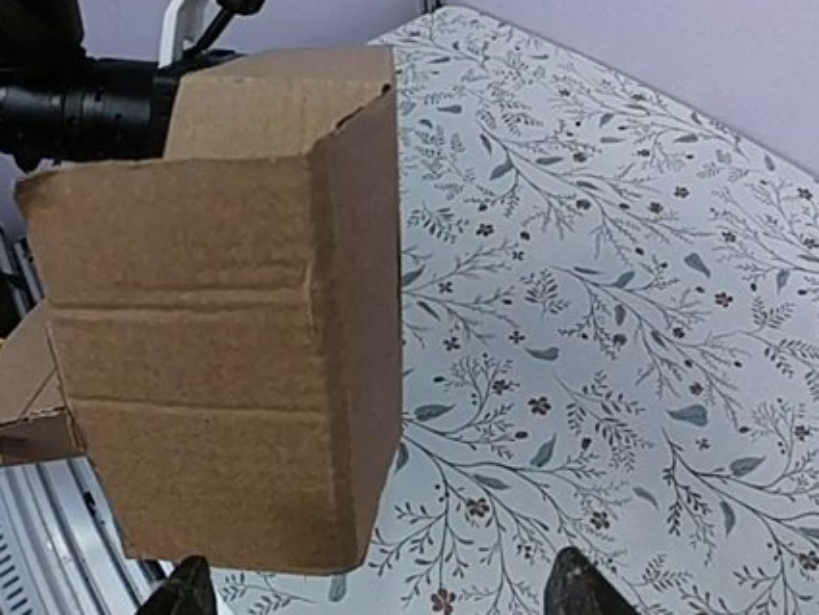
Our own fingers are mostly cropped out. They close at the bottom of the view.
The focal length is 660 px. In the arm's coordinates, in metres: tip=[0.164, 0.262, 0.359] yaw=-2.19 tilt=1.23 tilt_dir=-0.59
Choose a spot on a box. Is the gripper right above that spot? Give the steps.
Box: at (220, 326)
Spot straight below the gripper: below the picture
Offset right in the picture ≈ -0.022 m
Offset up in the picture ≈ 0.036 m
Picture right, in the arm's axes = (cos(yaw), sin(yaw)) = (cos(-2.19), sin(-2.19)) = (-0.580, -0.814)
Picture up, in the arm's axes = (-sin(yaw), cos(yaw)) = (0.814, -0.580)
Move = offset right · picture right + offset up · picture up = -0.022 · (-0.580, -0.814) + 0.036 · (0.814, -0.580) = (0.042, -0.003) m
Goal = tip + move = (0.164, 0.262) + (0.042, -0.003) = (0.206, 0.259) m
Distance to move = √(0.042² + (-0.003)²) = 0.042 m
Lined up (within 0.02 m)? 0.042 ≥ 0.02, so no
